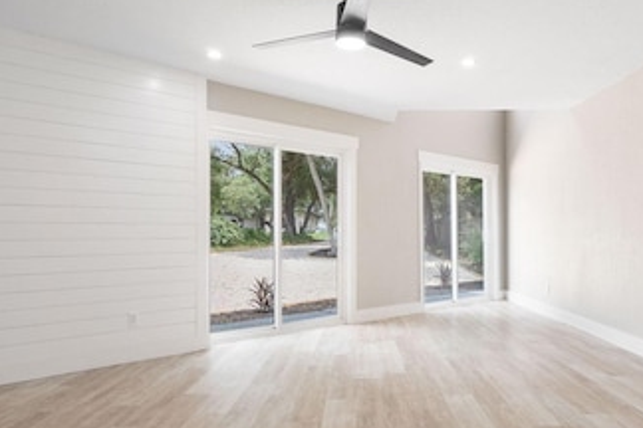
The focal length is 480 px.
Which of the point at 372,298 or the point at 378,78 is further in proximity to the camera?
the point at 372,298

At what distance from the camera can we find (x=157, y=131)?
4.46 meters

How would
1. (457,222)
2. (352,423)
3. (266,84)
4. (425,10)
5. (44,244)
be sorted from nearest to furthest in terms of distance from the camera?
(352,423), (425,10), (44,244), (266,84), (457,222)

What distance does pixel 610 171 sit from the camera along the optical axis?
4.37 meters

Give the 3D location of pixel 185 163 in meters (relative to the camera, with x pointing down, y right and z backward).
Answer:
(-0.44, -1.19, -4.59)

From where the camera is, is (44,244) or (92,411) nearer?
(92,411)

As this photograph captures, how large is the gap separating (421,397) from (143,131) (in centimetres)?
319

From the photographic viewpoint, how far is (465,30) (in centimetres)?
338

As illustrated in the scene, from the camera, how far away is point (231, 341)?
15.9 feet

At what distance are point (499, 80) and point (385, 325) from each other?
297 cm

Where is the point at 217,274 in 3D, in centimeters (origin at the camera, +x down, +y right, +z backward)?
(63, -100, -496)

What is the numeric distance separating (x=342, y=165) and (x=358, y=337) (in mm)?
2094

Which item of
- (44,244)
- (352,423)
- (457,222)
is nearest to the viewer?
(352,423)

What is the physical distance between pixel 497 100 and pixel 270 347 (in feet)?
11.5

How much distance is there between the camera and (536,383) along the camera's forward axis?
3.14 meters

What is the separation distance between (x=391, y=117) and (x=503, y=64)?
86.8 inches

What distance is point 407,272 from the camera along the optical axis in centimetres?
624

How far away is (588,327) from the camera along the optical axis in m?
4.66

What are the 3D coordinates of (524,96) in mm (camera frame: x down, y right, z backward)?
(-1240, 2190, -4875)

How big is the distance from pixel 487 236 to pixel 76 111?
5671 millimetres

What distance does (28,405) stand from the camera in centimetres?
321

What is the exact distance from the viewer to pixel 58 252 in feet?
13.1
